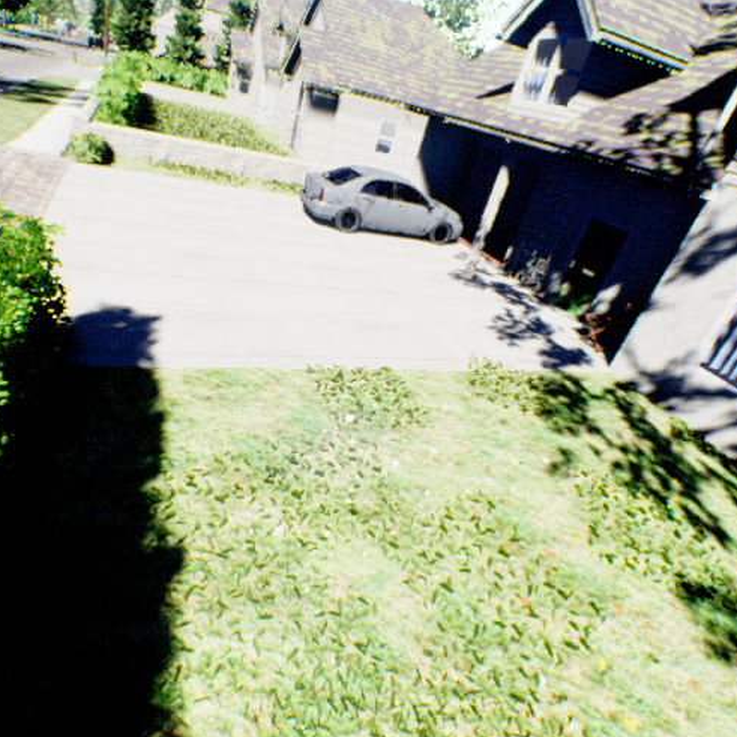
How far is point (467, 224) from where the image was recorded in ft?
55.8

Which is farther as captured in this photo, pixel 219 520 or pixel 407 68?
pixel 407 68

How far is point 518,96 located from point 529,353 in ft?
23.3

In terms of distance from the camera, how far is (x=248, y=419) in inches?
213

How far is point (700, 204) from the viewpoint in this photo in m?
9.22

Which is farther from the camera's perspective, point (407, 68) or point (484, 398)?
point (407, 68)

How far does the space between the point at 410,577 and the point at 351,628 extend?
744 mm

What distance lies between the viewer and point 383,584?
418 cm

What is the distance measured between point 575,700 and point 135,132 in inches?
648

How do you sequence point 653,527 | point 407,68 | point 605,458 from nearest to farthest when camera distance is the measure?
1. point 653,527
2. point 605,458
3. point 407,68

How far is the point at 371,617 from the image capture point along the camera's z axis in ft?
12.8

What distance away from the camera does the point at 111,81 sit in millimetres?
15413

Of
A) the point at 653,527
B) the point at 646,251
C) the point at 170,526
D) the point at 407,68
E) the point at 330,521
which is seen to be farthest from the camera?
the point at 407,68

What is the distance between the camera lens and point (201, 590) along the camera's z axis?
3601mm

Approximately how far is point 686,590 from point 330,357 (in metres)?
4.71

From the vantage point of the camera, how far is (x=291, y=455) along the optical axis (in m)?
5.06

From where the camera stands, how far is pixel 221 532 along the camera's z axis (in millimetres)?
4117

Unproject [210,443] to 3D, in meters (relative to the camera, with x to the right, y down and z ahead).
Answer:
(-1.65, 0.77, 4.94)

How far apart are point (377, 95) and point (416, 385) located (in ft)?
60.3

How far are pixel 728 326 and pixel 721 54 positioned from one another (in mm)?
6250

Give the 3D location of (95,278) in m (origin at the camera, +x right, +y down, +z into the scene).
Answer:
(-4.31, -1.42, 7.12)

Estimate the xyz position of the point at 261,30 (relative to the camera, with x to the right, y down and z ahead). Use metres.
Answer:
(-7.52, -23.75, 31.53)

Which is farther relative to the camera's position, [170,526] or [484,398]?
[484,398]
